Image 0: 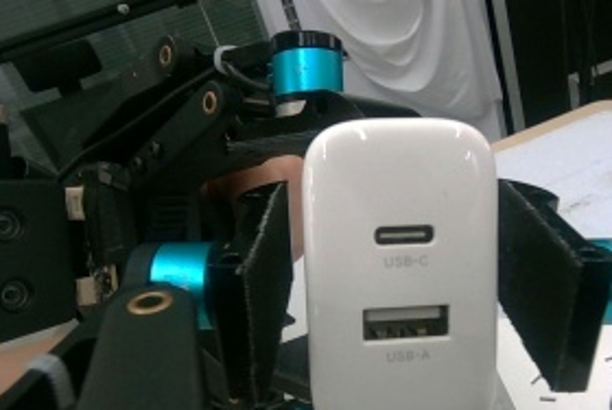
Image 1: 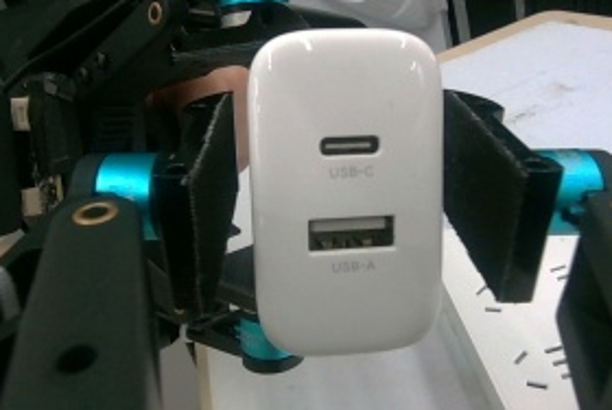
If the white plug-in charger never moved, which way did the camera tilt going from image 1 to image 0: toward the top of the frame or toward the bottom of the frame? toward the top of the frame
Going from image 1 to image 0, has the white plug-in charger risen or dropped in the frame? dropped
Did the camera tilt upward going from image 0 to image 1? no
